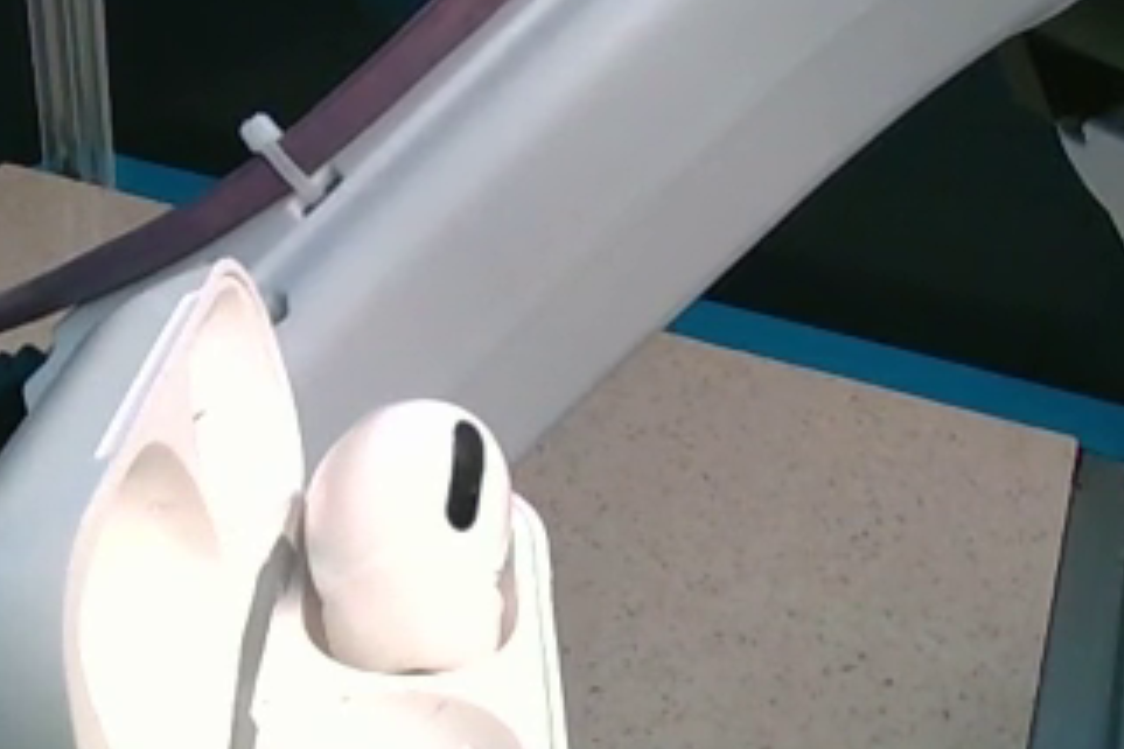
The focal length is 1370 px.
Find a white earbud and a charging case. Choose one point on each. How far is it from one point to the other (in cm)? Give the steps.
White earbud: pixel (411, 523), depth ≈ 9.0 cm
Charging case: pixel (131, 743), depth ≈ 6.5 cm
Difference across the image ≈ 1.6 cm
Depth difference = 9.0 − 6.5 = 2.5 cm
Straight-line distance = √(difference across the image² + depth difference²) = √(1.6² + 2.5²) = 3.0 cm
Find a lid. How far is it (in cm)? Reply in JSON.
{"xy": [68, 698], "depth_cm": 5.8}
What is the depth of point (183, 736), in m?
0.071
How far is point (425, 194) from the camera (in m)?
0.191
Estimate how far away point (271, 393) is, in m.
0.106
